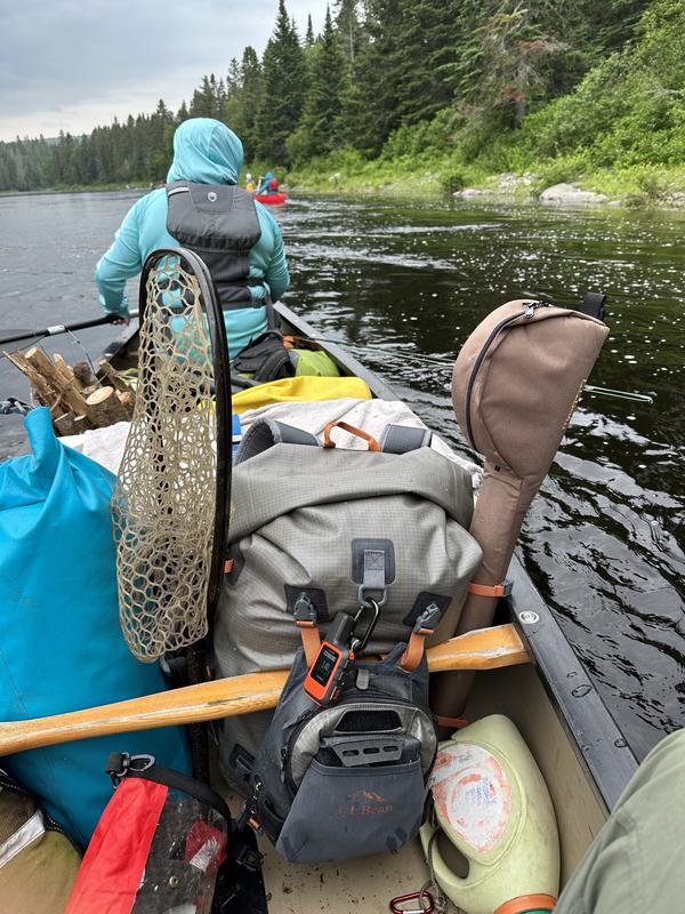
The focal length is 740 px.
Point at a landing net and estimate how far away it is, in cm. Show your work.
Location: (170, 467)
Edge pixels: (153, 659), (177, 255)
Size in the image = √((177 − 153)² + (659 − 255)²) = 405 px
True size ≈ 48.2 cm
Depth = focal length × true size ÷ size in the image = 740 × 48.2 ÷ 405 = 88.1 cm
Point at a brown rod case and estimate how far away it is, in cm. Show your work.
Location: (512, 437)
Edge pixels: (450, 714), (542, 303)
Size in the image = √((542 − 450)² + (714 − 303)²) = 421 px
True size ≈ 55.7 cm
Depth = focal length × true size ÷ size in the image = 740 × 55.7 ÷ 421 = 97.9 cm
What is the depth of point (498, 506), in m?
1.03
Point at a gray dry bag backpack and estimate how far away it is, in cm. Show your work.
Location: (337, 553)
Edge pixels: (220, 762), (429, 433)
Size in the image = √((429 − 220)² + (762 − 433)²) = 390 px
True size ≈ 48.9 cm
Depth = focal length × true size ÷ size in the image = 740 × 48.9 ÷ 390 = 92.8 cm
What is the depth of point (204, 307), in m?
0.79
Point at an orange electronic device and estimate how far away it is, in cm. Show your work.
Location: (337, 656)
Edge pixels: (314, 700), (370, 600)
Size in the image = √((370 − 314)² + (700 − 600)²) = 115 px
True size ≈ 13.2 cm
Depth = focal length × true size ÷ size in the image = 740 × 13.2 ÷ 115 = 84.9 cm
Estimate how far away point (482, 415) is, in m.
0.99
